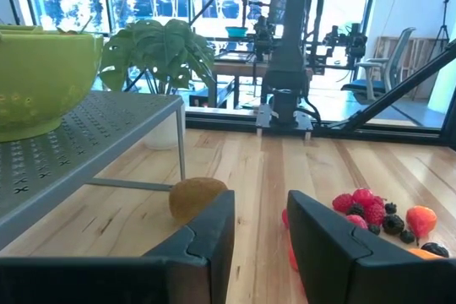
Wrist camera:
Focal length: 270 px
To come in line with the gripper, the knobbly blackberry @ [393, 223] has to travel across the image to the left.
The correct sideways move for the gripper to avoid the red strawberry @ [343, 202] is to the left.
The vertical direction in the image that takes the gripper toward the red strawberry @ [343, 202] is down.
